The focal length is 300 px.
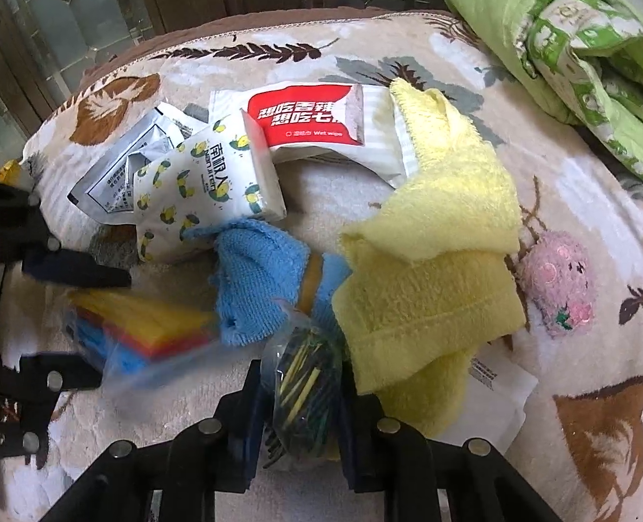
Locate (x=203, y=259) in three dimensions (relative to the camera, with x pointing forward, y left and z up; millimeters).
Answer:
(143, 58, 1)

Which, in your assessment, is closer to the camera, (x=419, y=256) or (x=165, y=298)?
(x=419, y=256)

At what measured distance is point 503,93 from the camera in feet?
0.700

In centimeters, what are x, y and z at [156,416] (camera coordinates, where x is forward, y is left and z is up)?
(10.8, 7.4, -6.8)

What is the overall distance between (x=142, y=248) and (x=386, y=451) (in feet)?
0.440

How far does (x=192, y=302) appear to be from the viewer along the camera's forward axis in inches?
5.23

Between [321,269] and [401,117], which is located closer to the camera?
[321,269]

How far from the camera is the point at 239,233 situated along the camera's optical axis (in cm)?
11.3

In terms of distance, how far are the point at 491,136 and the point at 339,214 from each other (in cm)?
14.5

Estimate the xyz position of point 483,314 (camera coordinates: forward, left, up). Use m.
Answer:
(0.087, -0.053, -0.016)

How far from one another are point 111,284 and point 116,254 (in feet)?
0.104

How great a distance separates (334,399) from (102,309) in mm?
101

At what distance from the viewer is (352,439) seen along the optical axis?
7.1 centimetres

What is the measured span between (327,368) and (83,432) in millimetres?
132

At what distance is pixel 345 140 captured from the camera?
0.135m

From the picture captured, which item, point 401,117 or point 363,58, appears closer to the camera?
point 401,117

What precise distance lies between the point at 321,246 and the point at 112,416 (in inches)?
5.27

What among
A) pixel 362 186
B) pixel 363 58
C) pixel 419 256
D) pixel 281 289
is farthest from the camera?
pixel 363 58

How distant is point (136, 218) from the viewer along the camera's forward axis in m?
0.131

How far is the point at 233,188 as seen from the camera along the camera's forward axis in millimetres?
117

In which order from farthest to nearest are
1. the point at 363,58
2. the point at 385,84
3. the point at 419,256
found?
the point at 363,58 → the point at 385,84 → the point at 419,256

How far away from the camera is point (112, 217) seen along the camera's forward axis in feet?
0.494

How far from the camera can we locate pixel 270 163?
13.1 centimetres
